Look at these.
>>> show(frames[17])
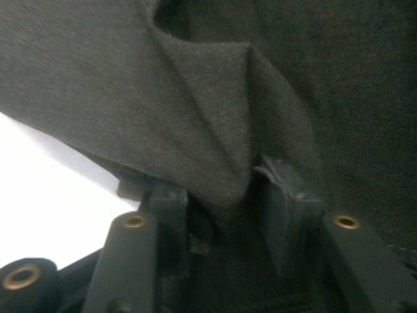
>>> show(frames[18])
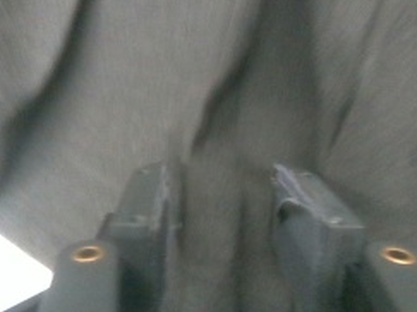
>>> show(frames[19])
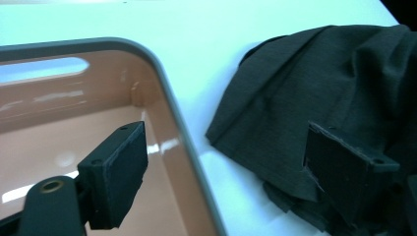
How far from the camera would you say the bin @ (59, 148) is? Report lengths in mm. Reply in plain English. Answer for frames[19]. The bin @ (59, 148) lies at roughly 215 mm from the camera.
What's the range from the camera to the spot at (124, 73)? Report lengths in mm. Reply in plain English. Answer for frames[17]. The z-distance from the camera to the spot at (124, 73) is 108 mm.
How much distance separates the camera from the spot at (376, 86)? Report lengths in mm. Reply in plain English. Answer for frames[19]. As far as I can tell, the spot at (376, 86) is 221 mm from the camera.
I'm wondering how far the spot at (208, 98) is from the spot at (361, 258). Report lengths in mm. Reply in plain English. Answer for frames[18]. The 3D distance between the spot at (361, 258) and the spot at (208, 98) comes to 88 mm.
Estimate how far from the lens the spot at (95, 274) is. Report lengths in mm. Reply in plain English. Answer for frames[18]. Looking through the camera, the spot at (95, 274) is about 63 mm away.
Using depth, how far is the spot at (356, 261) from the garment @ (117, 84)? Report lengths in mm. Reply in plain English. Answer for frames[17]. The actual distance between the spot at (356, 261) and the garment @ (117, 84) is close to 95 mm.
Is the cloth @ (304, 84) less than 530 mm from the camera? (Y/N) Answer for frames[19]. Y
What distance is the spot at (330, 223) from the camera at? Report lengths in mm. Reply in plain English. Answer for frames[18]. The photo places the spot at (330, 223) at a depth of 76 mm.
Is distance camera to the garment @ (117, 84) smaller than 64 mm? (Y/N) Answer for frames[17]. N
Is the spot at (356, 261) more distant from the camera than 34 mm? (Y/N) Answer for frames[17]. Y
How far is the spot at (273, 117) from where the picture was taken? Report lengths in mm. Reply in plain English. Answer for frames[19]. The camera is separated from the spot at (273, 117) by 236 mm.
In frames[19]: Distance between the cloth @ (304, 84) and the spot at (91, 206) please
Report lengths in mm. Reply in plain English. The Euclidean distance from the cloth @ (304, 84) to the spot at (91, 206) measures 224 mm.
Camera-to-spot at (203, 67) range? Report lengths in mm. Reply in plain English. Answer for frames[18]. Seen from the camera, the spot at (203, 67) lies at a depth of 149 mm.
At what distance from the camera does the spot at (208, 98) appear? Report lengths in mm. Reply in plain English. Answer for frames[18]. From the lens, the spot at (208, 98) is about 145 mm away.
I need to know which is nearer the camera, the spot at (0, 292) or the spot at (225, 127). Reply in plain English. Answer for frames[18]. Comparing the spot at (0, 292) with the spot at (225, 127), the nearer to the camera is the spot at (225, 127).
